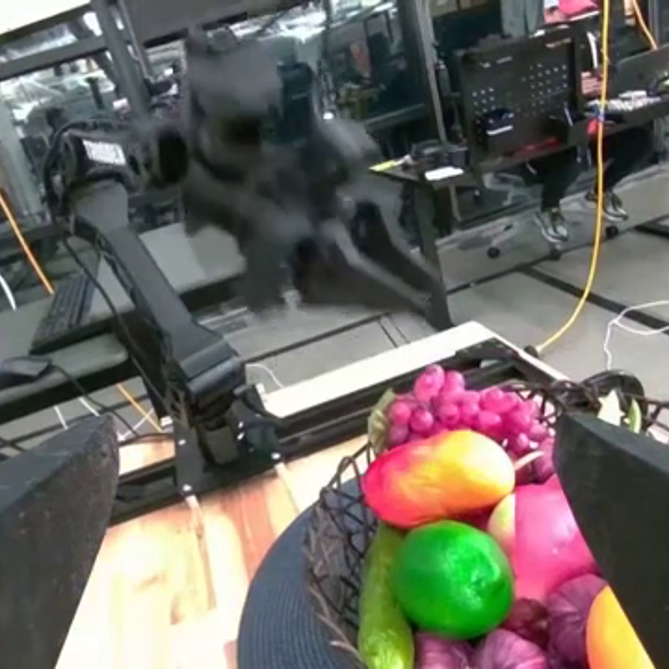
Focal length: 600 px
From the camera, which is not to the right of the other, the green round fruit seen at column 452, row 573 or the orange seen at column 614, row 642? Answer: the green round fruit
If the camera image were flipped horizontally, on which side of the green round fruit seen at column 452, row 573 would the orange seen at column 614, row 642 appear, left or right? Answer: left
